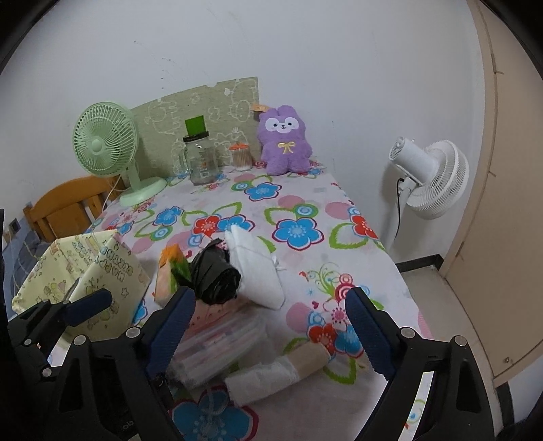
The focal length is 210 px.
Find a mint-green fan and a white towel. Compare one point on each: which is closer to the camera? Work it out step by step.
Mint-green fan: at (104, 130), depth ≈ 34.8 cm
White towel: at (251, 257), depth ≈ 21.7 cm
Comparison: 21.7 < 34.8
Answer: white towel
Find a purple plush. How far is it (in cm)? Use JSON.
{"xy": [287, 150], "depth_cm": 51.4}
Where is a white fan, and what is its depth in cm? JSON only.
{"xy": [436, 170], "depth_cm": 47.6}
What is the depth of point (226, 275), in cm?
16.6
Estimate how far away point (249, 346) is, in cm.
17.8
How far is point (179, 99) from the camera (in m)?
0.52
